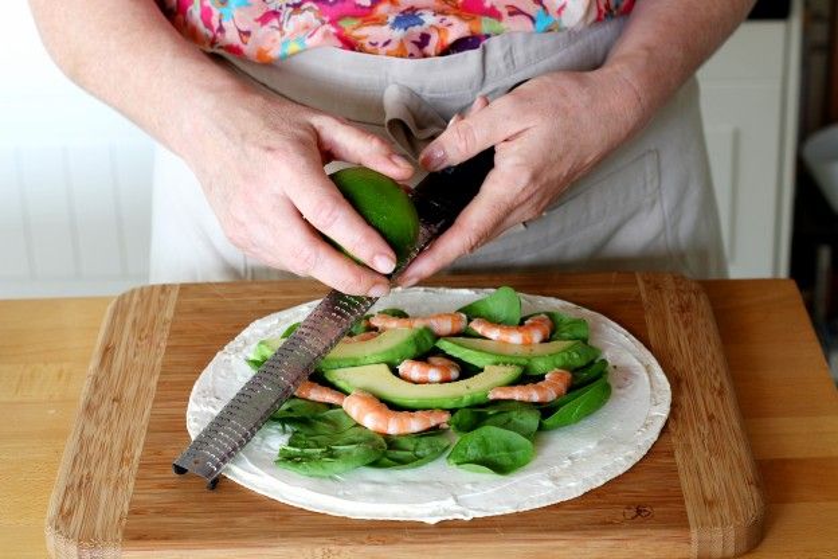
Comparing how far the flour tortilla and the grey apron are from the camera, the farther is the grey apron.
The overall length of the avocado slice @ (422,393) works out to 10.2 centimeters.
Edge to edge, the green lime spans 4.6 centimeters.
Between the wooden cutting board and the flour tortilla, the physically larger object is the wooden cutting board.
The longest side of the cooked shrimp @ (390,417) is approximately 5.3 centimeters.
